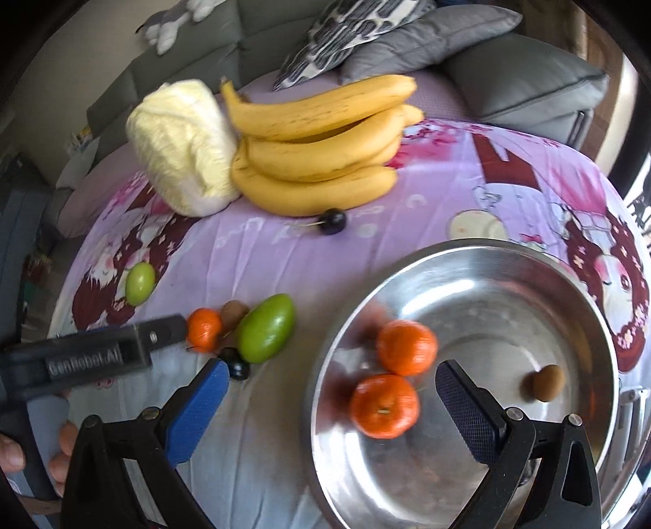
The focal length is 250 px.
* **the spot at pixel [486, 269] z distance from camera:** 6.1 inches
* **farther one between the spot at pixel [199, 135] and the spot at pixel [256, 465]:** The spot at pixel [199, 135]
* **sensor-to-spot at pixel [381, 268] distance:** 7.4 inches
* **viewer distance to the spot at pixel [148, 125]:** 5.3 inches
